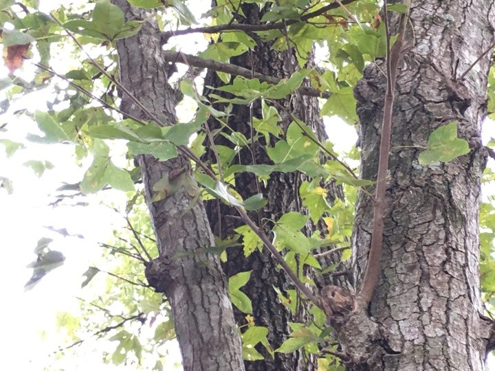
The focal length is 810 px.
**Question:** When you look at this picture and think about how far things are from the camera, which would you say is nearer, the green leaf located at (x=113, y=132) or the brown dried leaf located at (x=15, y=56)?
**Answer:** The green leaf.

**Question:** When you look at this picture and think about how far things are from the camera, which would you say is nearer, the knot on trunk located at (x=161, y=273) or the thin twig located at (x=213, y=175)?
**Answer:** The thin twig.

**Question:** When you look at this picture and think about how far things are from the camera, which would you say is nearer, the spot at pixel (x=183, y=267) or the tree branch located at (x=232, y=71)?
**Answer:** The spot at pixel (x=183, y=267).

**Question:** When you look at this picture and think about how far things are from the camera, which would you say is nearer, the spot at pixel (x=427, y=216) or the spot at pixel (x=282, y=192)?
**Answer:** The spot at pixel (x=427, y=216).

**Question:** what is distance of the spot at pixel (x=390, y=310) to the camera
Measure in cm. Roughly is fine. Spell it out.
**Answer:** One hundred forty-three centimetres.

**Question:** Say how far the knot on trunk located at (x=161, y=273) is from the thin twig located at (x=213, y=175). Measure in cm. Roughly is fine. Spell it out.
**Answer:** Thirty-three centimetres.

